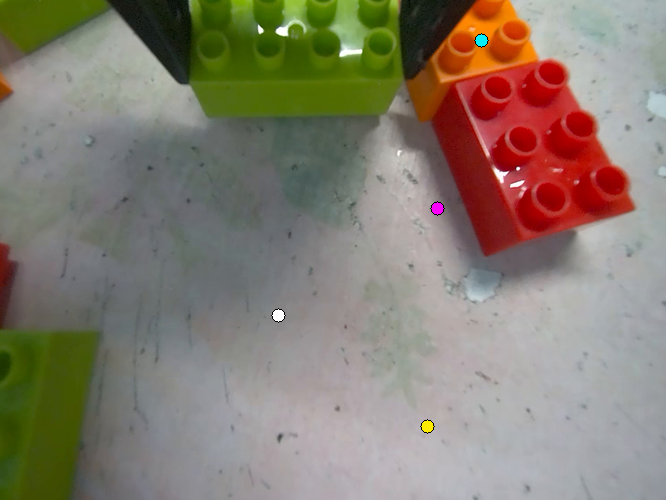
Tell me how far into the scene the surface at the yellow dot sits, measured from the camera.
Approx. 9.2 centimetres
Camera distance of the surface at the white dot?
Approx. 9.6 centimetres
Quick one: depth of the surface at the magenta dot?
Approx. 10.6 centimetres
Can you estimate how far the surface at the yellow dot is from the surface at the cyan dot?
Approx. 11.0 centimetres
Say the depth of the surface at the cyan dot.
Approx. 9.6 centimetres
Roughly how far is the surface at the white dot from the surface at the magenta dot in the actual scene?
Approx. 6.3 centimetres
